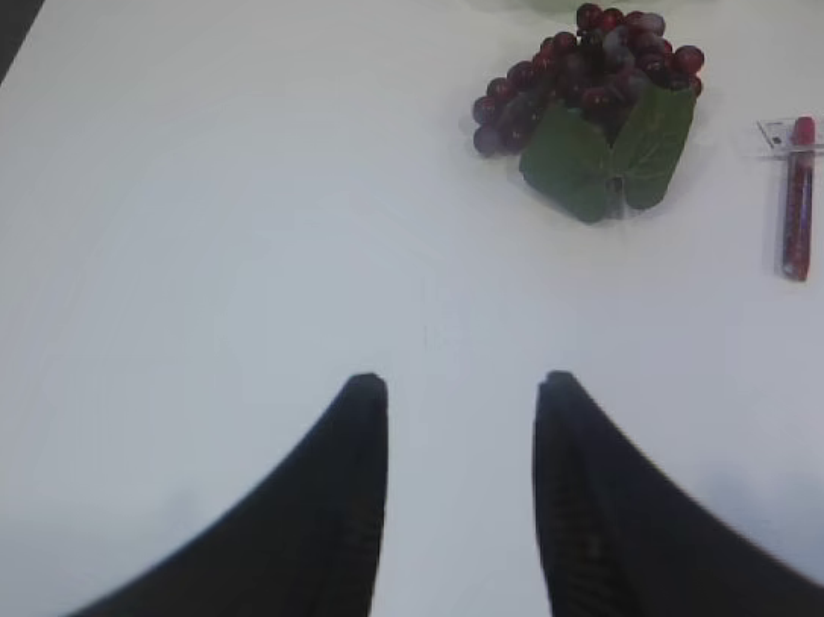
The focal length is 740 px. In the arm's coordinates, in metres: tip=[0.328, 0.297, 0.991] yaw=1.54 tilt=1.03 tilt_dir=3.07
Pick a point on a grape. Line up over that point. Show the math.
Grape: pixel (598, 79)
Where the gripper would land: below the picture
Gap right in the picture ≈ 0.103 m
Gap up in the picture ≈ 0.317 m
Picture right, in the arm's axes = (cos(yaw), sin(yaw)) = (cos(1.54), sin(1.54)) = (0.031, 1.000)
Picture up, in the arm's axes = (-sin(yaw), cos(yaw)) = (-1.000, 0.031)
Move = gap right × picture right + gap up × picture up = 0.103 × (0.031, 1.000) + 0.317 × (-1.000, 0.031) = (-0.314, 0.113) m
Goal = tip + move = (0.328, 0.297) + (-0.314, 0.113) = (0.014, 0.410) m
Length of the move = √((-0.314)² + 0.113²) = 0.334 m
Already lined up (within 0.02 m)? 0.334 ≥ 0.02, so no
